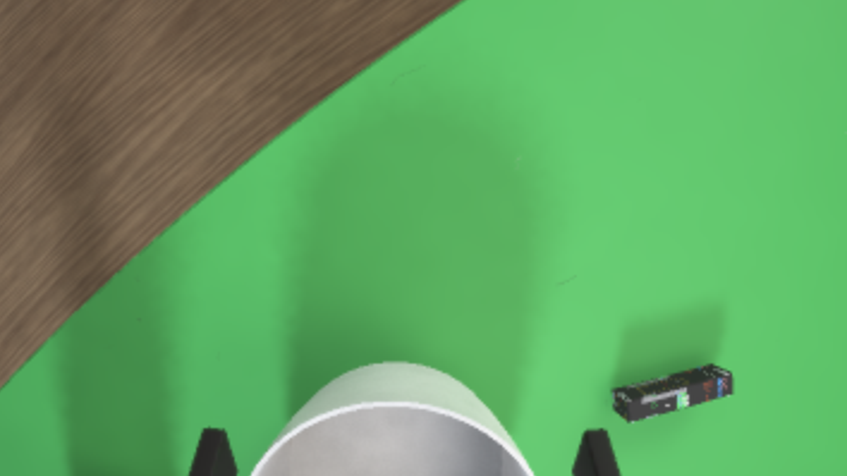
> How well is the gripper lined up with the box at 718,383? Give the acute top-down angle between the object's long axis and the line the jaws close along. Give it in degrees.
Approx. 11 degrees
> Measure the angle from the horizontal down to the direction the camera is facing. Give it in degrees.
Approx. 88 degrees
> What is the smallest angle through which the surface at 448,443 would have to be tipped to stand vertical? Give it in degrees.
Approx. 90 degrees
